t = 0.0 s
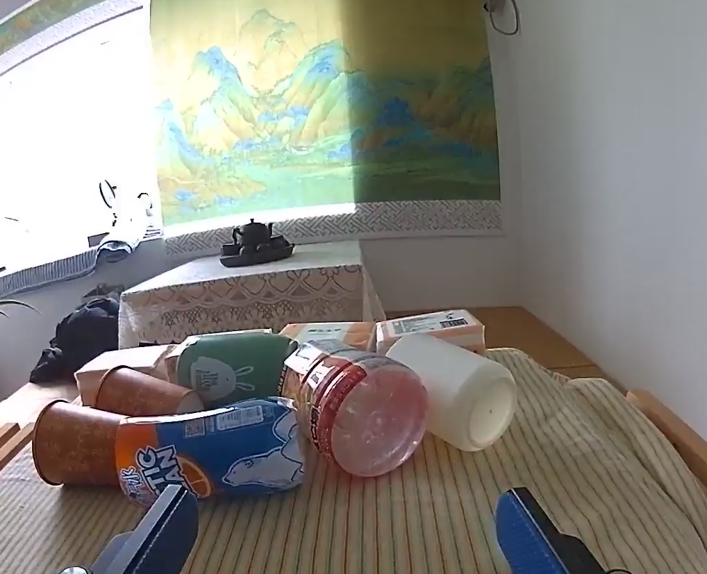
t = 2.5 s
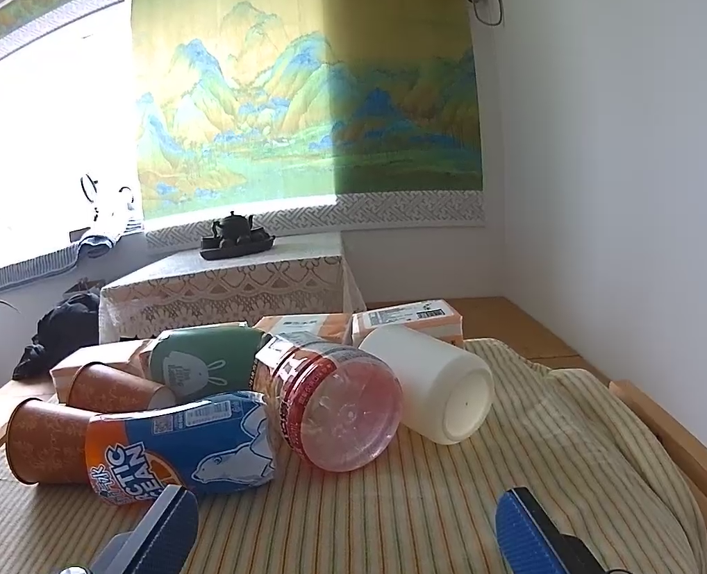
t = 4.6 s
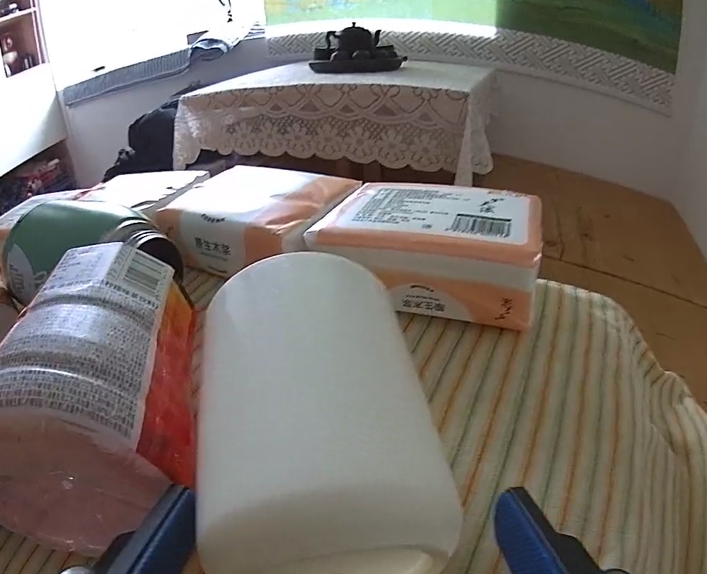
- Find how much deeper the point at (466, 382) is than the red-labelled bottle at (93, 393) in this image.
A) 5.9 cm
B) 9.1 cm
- B)
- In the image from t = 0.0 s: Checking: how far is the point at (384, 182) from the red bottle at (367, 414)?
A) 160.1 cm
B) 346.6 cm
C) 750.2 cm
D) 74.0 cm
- A)
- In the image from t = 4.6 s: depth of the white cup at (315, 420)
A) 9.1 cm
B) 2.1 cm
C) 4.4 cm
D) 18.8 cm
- A)
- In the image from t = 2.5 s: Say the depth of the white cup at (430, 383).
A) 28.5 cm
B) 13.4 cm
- A)
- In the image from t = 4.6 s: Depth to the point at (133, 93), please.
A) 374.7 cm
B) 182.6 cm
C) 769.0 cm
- B)
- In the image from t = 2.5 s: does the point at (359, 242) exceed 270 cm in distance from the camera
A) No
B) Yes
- A)
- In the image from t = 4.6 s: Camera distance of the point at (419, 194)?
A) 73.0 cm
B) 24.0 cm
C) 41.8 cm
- B)
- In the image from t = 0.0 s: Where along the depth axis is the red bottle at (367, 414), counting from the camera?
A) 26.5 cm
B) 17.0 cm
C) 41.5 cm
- A)
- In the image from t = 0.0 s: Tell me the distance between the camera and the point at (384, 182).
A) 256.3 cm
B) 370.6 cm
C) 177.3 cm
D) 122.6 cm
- C)
